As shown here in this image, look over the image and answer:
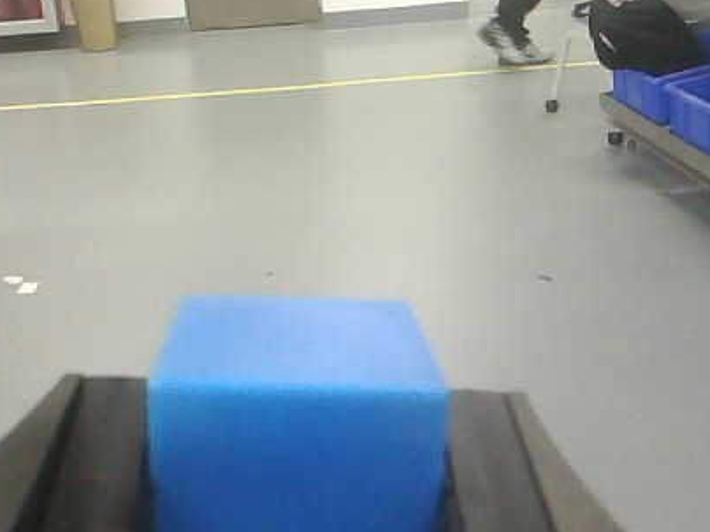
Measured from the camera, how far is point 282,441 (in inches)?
3.84

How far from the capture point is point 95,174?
10.245ft

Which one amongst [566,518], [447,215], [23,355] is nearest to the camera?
[566,518]

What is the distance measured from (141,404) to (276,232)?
2.49 m

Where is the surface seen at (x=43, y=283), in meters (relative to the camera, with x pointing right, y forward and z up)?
(-0.862, 2.348, -0.049)

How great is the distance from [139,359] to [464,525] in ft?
6.47

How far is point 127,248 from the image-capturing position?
2528mm

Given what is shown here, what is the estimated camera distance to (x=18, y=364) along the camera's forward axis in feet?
6.48

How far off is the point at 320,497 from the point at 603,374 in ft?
6.12

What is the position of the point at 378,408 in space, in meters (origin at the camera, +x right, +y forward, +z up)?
(0.002, 0.096, -0.016)

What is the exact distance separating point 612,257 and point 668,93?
615 millimetres

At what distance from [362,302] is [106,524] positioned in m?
0.05

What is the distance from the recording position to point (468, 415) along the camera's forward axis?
110 mm

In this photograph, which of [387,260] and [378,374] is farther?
[387,260]

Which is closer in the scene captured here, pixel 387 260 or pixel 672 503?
pixel 672 503

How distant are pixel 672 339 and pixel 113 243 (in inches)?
60.45

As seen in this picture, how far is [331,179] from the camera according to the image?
115.84 inches

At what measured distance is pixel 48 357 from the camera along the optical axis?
1.99 meters

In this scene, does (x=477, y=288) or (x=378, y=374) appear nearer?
(x=378, y=374)

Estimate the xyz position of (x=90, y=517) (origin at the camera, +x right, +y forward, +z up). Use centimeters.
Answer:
(-2.8, 9.0, -2.6)

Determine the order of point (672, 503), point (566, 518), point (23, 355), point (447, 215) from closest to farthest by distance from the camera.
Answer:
point (566, 518)
point (672, 503)
point (23, 355)
point (447, 215)

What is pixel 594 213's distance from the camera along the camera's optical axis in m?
2.62

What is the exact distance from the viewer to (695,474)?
1.60m
